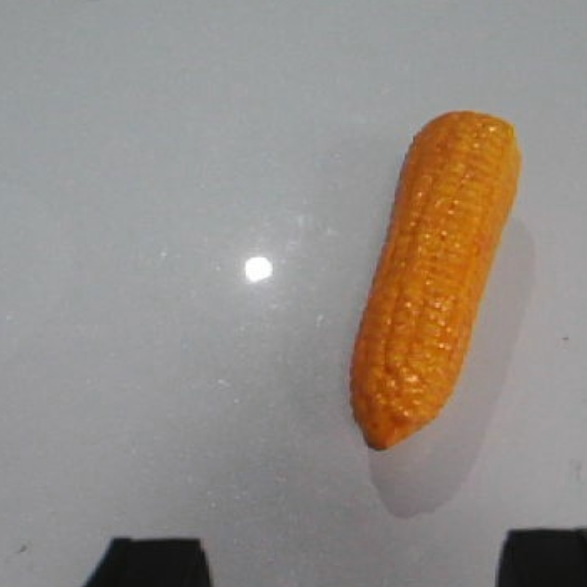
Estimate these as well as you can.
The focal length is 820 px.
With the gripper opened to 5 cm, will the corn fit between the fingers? yes
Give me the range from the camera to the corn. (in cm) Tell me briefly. 29.6 cm or so.
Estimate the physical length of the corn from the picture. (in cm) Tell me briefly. around 13.1 cm
